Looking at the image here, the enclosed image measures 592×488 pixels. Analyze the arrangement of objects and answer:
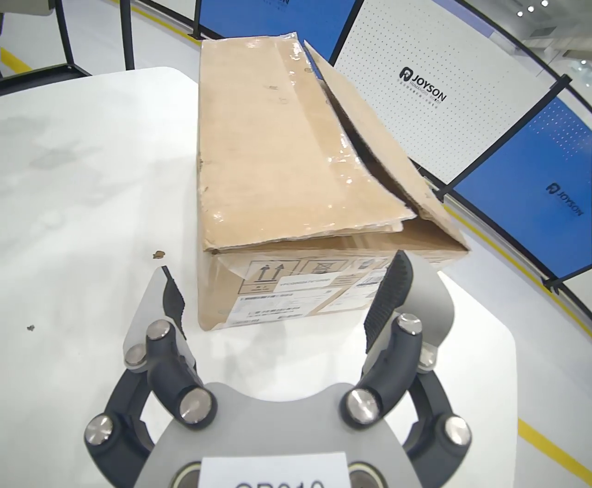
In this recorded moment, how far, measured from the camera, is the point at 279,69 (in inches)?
8.76

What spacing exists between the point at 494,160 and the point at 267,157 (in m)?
2.422

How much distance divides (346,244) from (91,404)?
0.251m

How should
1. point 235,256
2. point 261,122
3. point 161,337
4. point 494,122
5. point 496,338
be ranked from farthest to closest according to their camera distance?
point 494,122 → point 496,338 → point 261,122 → point 235,256 → point 161,337

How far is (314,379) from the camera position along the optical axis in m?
0.256

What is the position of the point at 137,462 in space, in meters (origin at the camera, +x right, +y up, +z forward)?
(-0.041, -0.059, 0.058)

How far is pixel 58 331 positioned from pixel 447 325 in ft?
1.001

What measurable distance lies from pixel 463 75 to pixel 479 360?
2111 millimetres

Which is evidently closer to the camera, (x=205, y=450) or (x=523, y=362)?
(x=205, y=450)

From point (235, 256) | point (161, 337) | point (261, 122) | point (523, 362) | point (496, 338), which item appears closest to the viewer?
point (161, 337)

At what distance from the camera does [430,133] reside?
184.3 cm

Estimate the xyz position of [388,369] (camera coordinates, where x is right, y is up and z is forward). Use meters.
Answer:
(0.030, -0.036, 0.066)

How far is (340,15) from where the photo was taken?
5.214 ft

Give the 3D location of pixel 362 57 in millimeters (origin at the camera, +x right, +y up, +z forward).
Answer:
(610, 1561, 1716)

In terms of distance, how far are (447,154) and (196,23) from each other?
2.751 meters

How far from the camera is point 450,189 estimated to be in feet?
6.614

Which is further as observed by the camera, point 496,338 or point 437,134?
point 437,134

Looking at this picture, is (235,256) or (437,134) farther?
(437,134)

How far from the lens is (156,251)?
0.888 ft

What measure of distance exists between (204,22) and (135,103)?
264.0 centimetres

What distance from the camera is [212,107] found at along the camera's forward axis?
0.177 metres

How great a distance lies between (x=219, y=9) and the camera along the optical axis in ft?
6.278

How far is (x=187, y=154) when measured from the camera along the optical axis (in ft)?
1.220
